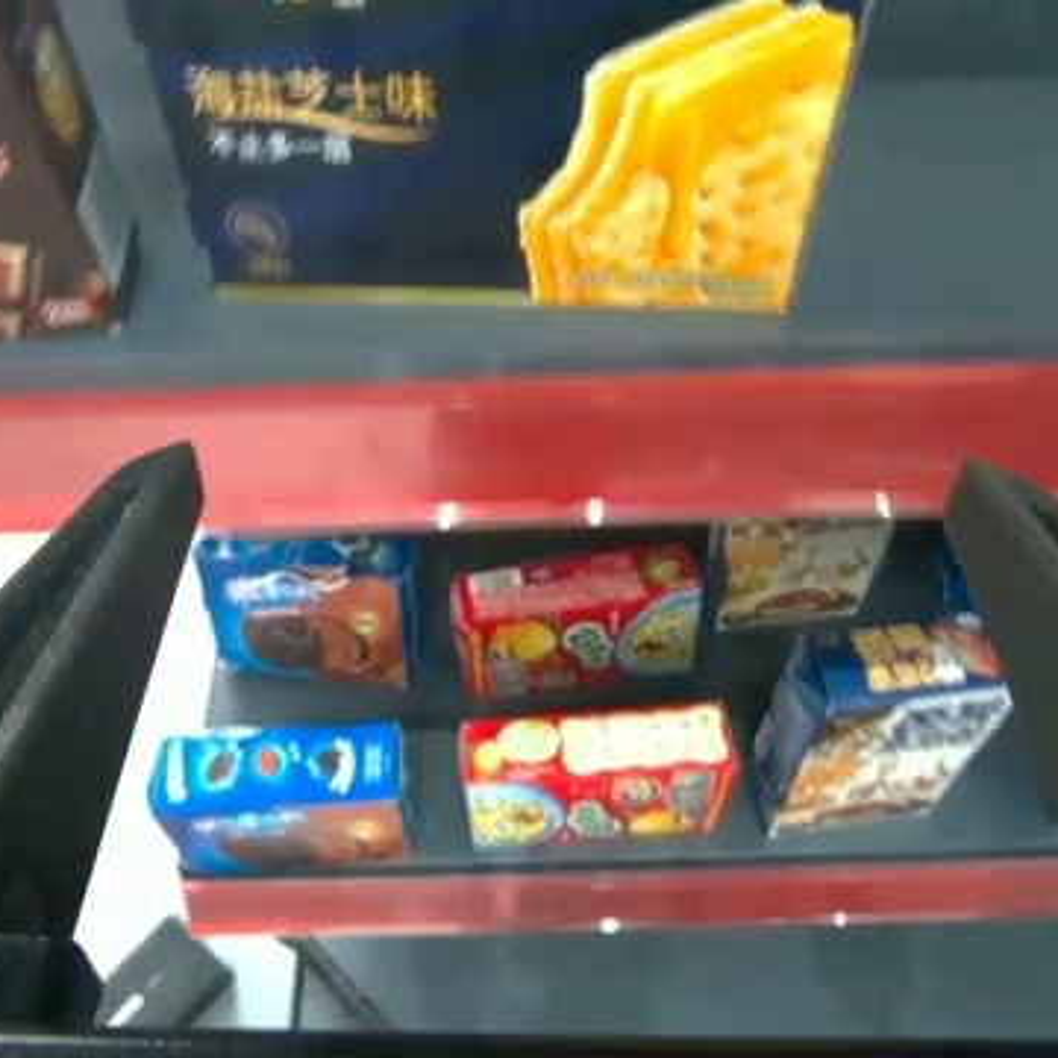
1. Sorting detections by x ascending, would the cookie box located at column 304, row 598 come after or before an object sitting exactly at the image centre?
before
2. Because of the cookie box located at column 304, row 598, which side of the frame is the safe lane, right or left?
right
